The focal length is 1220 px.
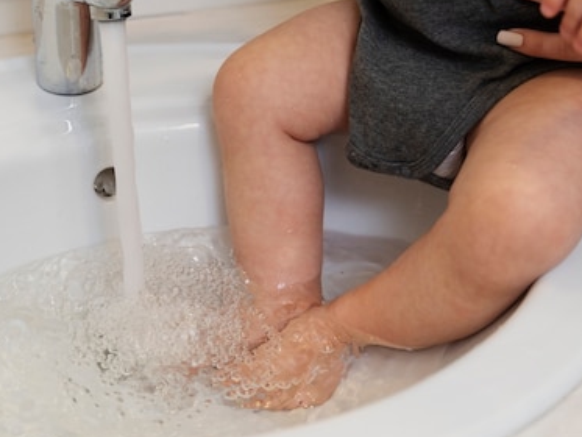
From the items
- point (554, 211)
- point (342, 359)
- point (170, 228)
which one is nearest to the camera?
point (554, 211)

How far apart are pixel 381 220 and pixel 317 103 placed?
0.15 meters

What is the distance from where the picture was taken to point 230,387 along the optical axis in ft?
2.81

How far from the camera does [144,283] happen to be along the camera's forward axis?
932 millimetres

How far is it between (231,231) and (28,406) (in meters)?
0.21

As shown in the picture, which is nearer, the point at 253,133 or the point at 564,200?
the point at 564,200

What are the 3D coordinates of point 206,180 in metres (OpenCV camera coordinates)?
(-0.07, -0.03, 1.01)

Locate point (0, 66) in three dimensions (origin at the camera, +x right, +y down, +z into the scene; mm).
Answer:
(-239, -125, 1006)

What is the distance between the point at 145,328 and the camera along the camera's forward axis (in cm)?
90

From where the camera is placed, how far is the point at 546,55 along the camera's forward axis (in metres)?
0.81

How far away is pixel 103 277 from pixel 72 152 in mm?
100

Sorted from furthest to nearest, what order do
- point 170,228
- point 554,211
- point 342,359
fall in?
point 170,228, point 342,359, point 554,211

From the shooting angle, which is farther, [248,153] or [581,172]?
[248,153]

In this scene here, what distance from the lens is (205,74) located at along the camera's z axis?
3.35 feet

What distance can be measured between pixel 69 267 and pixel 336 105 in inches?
9.8

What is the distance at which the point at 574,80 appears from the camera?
0.82 meters

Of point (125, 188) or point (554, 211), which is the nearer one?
point (554, 211)

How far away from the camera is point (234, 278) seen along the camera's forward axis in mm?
939

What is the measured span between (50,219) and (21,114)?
0.09 meters

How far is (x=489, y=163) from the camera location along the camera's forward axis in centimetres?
75

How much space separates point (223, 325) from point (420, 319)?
0.17 metres

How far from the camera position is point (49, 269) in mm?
958

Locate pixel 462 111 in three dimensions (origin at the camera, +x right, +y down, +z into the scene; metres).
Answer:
(0.12, -0.07, 0.84)
